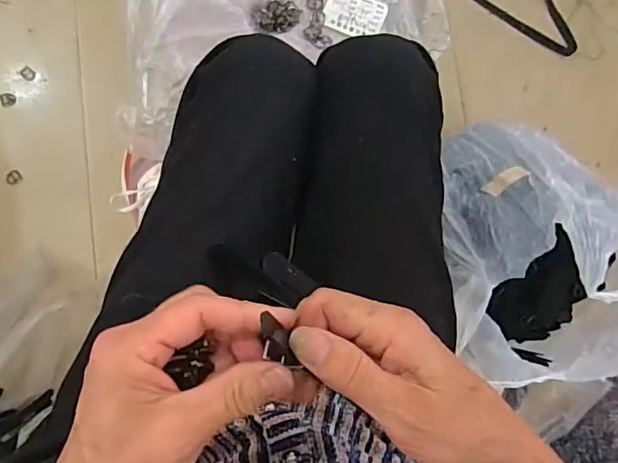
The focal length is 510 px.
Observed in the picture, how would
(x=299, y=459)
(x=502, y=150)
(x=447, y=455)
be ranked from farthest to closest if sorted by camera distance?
(x=502, y=150)
(x=299, y=459)
(x=447, y=455)

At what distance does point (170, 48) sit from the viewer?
598mm

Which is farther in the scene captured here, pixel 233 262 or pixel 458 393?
pixel 233 262

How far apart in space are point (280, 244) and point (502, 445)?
0.200 metres

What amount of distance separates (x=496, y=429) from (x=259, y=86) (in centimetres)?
26.1

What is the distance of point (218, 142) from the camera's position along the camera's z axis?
359 mm

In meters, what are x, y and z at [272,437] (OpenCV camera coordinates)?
(-0.021, 0.120, 0.301)

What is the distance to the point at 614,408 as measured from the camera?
0.755m

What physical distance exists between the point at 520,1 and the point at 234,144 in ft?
2.396

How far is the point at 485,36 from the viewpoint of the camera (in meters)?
0.848

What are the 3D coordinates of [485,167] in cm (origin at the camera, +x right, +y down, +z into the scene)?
(21.8, -7.9, 63.6)

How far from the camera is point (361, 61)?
0.373 m

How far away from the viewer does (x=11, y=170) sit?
743 mm

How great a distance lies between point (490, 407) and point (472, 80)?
2.384 feet

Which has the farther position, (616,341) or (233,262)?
(616,341)

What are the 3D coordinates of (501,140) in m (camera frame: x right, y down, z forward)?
(0.243, -0.116, 0.648)

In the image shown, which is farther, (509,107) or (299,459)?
(509,107)

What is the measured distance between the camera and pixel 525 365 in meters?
0.570

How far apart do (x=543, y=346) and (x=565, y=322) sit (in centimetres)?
5.3

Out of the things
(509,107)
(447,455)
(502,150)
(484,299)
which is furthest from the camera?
(509,107)

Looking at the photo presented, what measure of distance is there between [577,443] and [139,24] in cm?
80.8

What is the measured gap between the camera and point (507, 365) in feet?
1.911

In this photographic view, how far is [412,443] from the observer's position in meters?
0.210
